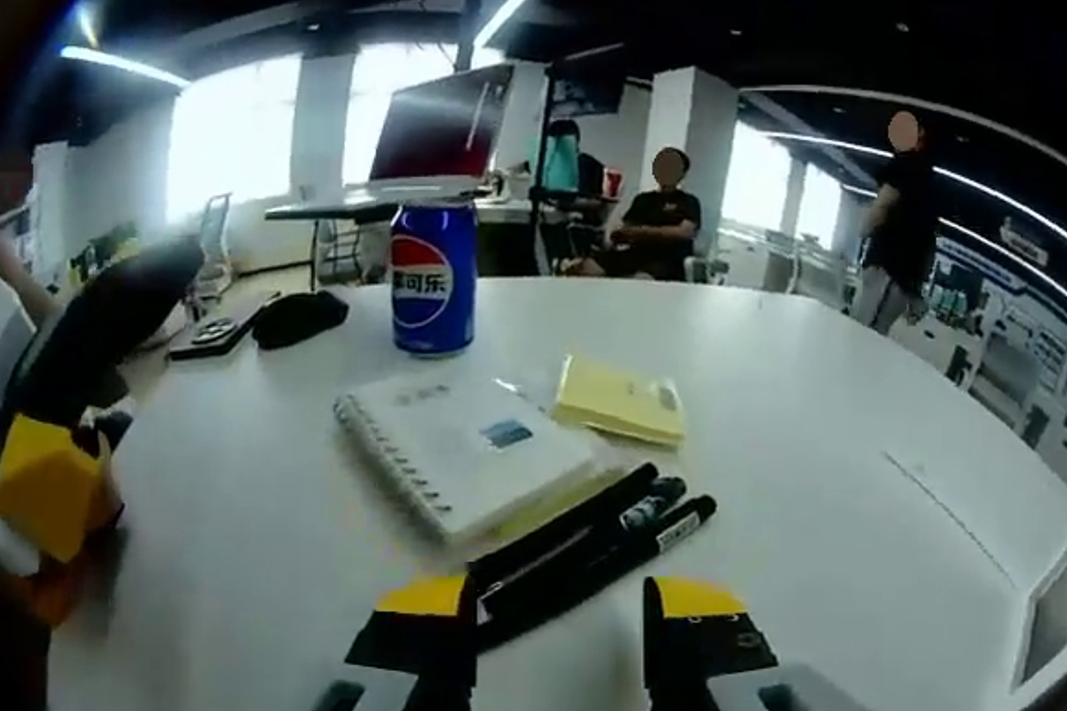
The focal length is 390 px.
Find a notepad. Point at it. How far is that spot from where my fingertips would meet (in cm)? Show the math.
Where the fingertips would meet: at (592, 558), depth ≈ 12.8 cm
Notepad: at (616, 402), depth ≈ 22.8 cm
Forward = object depth - fingertip depth = 22.8 - 12.8 = 10.0 cm
Right of the fingertips ≈ 2.2 cm
Down from the fingertips ≈ -5.4 cm
Total distance = √(forward² + right² + down²) = √(10.0² + 2.2² + (-5.4)²) = 11.6 cm
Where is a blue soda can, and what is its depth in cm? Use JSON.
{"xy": [432, 245], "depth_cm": 23.3}
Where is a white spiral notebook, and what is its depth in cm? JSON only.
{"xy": [469, 450], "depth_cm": 16.5}
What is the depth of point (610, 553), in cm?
14.3
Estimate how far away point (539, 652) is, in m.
0.11
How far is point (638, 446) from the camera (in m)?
0.22
